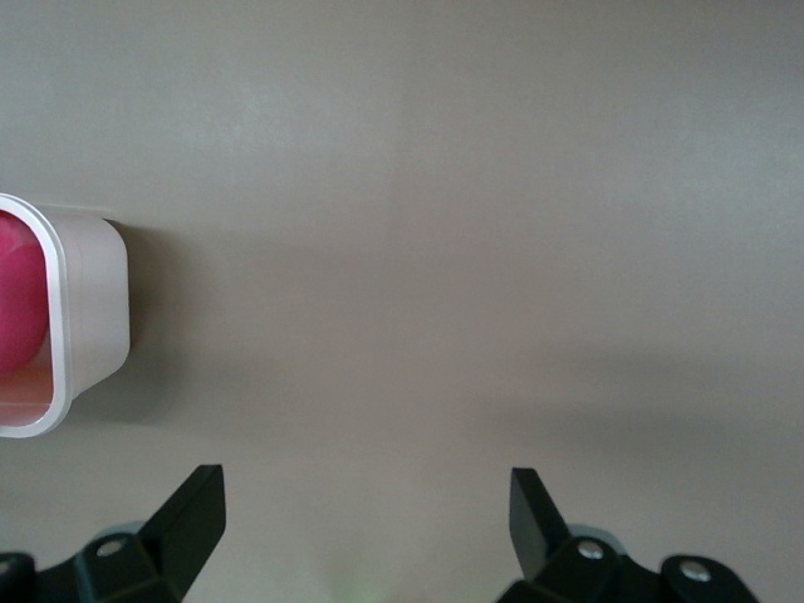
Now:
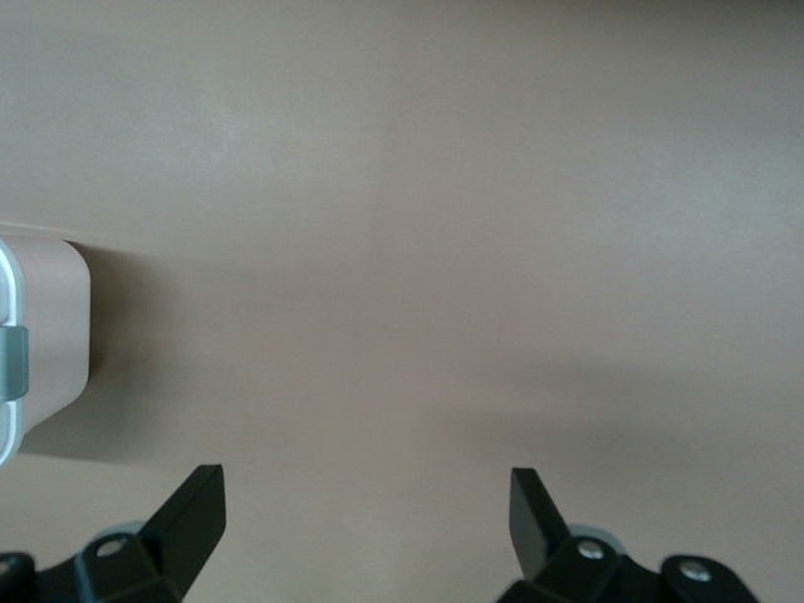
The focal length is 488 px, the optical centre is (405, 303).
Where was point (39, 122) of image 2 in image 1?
[74, 106]
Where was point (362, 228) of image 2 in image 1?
[382, 195]
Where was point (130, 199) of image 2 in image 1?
[159, 176]
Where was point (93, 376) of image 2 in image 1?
[134, 346]
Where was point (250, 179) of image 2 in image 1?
[272, 151]
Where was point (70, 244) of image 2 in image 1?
[108, 222]
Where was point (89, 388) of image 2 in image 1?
[131, 358]
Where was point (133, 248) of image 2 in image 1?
[165, 223]
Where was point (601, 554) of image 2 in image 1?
on the gripper
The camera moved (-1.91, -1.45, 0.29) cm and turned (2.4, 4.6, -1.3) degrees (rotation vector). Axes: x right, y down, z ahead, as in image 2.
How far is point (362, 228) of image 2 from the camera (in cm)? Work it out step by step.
In image 1: (382, 195)
Lens distortion: small
With the camera's turn undone = (382, 195) rotated by (-2.4, -4.6, 1.3) degrees = (345, 215)
Parallax in x = 345 - 362 = -17 px
Pixels from centre = 345 - 405 = -60 px
Depth = (focal length * move right - pixels from centre * move ahead) / parallax = (488 * (-1.91) - (-60) * 0.29) / (-17) = (-932.08 - (-17.4)) / (-17) = -914.68 / (-17) = 53.8 cm
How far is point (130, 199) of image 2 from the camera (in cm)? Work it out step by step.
In image 1: (159, 176)
Lens distortion: small
With the camera's turn undone = (159, 176) rotated by (-2.4, -4.6, 1.3) degrees = (114, 186)
Parallax in x = 114 - 130 = -16 px
Pixels from centre = 114 - 405 = -291 px
Depth = (focal length * move right - pixels from centre * move ahead) / parallax = (488 * (-1.91) - (-291) * 0.29) / (-16) = (-932.08 - (-84.39)) / (-16) = -847.69 / (-16) = 53.0 cm
